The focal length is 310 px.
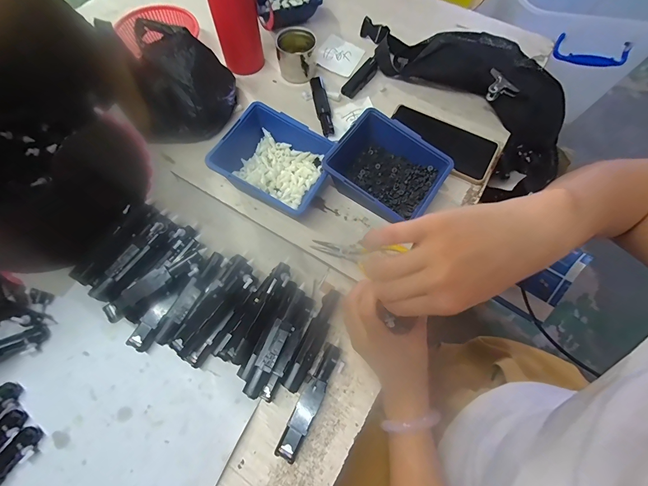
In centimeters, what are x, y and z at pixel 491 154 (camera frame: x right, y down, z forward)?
(24.8, -13.2, 45.6)

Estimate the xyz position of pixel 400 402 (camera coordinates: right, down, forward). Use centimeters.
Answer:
(8.1, 16.9, 32.9)

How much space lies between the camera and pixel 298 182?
0.43 meters

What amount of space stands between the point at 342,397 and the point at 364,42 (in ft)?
1.89

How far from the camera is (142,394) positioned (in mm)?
353

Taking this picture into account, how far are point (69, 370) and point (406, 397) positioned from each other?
38.7cm

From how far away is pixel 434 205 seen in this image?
0.43 m

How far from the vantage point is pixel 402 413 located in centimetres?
32.3

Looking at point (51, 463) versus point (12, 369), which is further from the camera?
point (12, 369)

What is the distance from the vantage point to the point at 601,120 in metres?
1.42

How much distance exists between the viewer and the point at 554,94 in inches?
17.89

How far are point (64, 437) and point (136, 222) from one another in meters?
0.25

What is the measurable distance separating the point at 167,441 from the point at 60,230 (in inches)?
10.33

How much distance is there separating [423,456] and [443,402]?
0.11 metres

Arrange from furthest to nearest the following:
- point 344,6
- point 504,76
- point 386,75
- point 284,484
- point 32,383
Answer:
1. point 344,6
2. point 386,75
3. point 504,76
4. point 32,383
5. point 284,484

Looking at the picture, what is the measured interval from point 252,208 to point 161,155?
0.16 meters

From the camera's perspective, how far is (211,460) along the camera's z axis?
0.32m

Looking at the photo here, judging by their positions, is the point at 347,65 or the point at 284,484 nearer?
the point at 284,484

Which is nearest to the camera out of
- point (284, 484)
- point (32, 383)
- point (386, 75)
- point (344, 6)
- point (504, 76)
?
point (284, 484)

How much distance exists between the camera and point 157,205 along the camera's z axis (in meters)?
0.43

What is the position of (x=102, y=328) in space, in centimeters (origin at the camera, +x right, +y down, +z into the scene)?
(-27.2, 10.5, 38.0)

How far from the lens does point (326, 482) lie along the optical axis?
0.32 meters

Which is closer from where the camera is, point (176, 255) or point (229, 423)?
point (229, 423)
